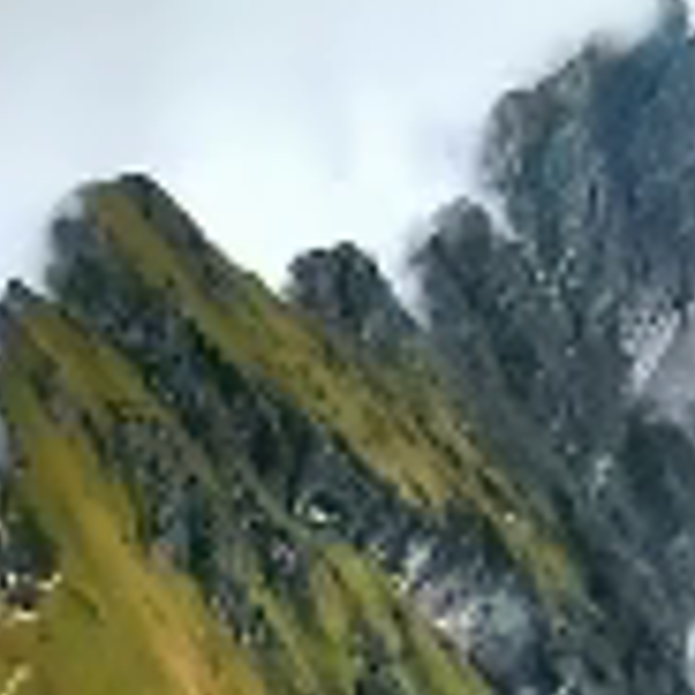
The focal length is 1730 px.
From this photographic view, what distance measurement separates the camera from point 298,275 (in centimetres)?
81.1

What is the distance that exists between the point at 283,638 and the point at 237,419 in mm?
107

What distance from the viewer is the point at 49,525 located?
0.756m

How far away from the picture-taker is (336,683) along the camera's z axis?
70.6cm

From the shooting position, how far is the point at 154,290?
0.813 meters

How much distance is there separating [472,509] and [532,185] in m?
0.166

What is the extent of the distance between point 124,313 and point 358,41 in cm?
18.3

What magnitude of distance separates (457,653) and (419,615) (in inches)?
0.88

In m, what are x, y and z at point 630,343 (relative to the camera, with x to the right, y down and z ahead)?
(0.122, -0.001, 0.783)

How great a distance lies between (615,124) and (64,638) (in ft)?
1.138

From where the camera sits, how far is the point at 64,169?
85.4 cm

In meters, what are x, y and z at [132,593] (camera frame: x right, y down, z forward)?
(-0.091, 0.105, 0.735)

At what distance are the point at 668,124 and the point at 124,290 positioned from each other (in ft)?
0.847

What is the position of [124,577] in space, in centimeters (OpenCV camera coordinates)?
(-9.5, 9.9, 73.9)

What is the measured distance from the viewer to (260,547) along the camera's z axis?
740 mm

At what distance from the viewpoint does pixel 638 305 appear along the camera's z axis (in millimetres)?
792

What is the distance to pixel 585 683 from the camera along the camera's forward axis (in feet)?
2.319

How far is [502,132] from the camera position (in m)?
0.842
